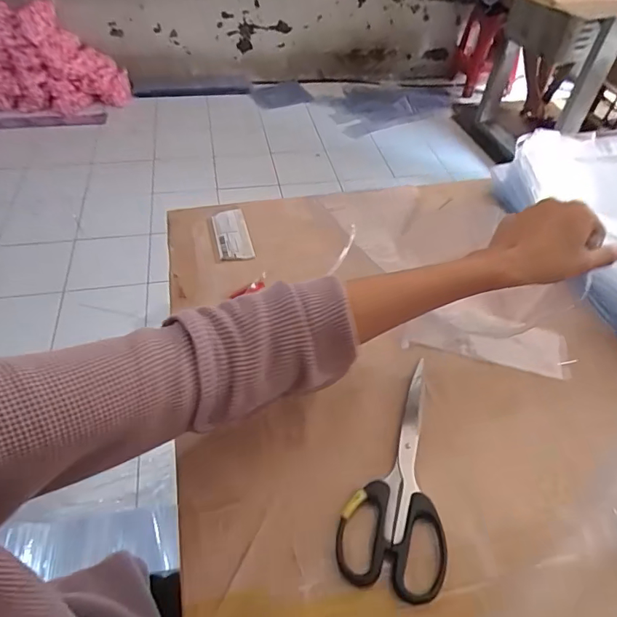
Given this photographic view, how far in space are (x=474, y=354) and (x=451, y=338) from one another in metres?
0.028

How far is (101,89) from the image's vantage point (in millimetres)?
2341

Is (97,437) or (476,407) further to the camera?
(476,407)

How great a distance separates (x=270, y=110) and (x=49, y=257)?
1.582 m

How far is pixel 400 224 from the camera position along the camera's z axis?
1.832 feet

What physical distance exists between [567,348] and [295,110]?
255.5cm

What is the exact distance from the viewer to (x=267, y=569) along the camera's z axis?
30.6cm

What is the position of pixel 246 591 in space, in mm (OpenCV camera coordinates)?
(-41, 185, 298)

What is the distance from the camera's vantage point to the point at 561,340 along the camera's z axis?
0.472 m

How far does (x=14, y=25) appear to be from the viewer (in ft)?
6.694

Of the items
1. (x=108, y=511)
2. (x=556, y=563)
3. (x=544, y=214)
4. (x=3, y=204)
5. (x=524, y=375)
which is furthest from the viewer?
(x=3, y=204)

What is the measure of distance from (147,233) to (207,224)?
1.398 meters

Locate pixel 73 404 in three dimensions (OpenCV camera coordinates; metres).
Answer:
(-0.129, 0.052, 0.248)

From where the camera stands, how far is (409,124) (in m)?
2.632

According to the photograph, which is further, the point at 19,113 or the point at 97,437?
the point at 19,113

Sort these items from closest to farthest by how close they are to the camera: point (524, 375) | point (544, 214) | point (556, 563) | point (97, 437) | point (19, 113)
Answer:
point (97, 437), point (556, 563), point (544, 214), point (524, 375), point (19, 113)

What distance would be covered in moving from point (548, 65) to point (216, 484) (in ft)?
9.082

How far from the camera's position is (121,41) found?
2.409 meters

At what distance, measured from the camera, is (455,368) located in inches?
16.71

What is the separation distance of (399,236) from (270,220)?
0.163 m

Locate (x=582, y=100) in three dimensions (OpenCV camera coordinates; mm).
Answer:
(1268, -965, 2099)

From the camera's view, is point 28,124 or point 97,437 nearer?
point 97,437

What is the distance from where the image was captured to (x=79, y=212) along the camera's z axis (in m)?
1.842
